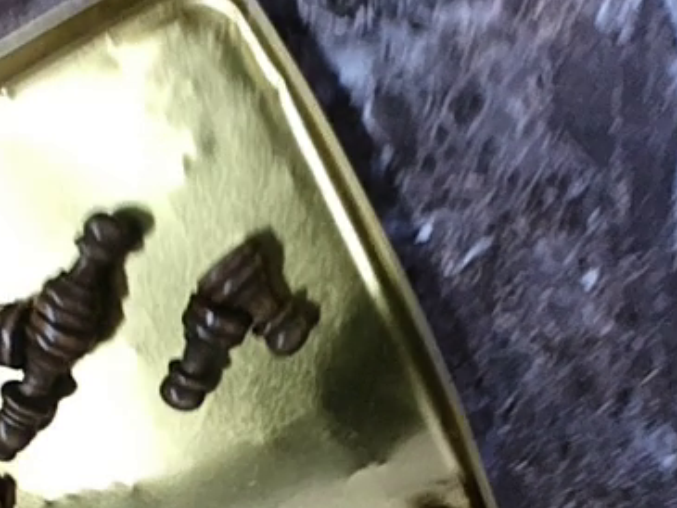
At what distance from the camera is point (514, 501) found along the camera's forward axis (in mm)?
159

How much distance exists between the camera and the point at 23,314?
13.3 cm

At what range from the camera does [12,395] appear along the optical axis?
0.13 meters

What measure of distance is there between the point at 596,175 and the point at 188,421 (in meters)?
0.12

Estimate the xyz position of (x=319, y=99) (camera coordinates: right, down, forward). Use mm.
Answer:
(-4, -36, 145)

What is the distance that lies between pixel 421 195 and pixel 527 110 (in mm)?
34

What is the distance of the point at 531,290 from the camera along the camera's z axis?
0.15 meters

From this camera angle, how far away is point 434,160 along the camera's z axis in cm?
14.8

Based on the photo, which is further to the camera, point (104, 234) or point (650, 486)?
point (650, 486)

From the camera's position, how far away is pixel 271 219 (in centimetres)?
14.6

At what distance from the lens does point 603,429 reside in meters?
0.16

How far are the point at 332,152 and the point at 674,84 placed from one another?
9.2 centimetres

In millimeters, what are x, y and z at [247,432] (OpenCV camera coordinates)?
(-22, 44, 151)

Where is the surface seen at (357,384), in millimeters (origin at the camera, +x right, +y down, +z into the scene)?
(5, 31, 151)

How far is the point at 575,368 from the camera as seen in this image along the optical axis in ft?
0.51

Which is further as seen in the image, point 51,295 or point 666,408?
point 666,408

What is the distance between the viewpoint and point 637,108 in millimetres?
148

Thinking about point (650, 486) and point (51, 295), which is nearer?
point (51, 295)

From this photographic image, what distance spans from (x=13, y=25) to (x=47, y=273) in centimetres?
6.5

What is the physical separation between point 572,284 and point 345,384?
0.202 feet
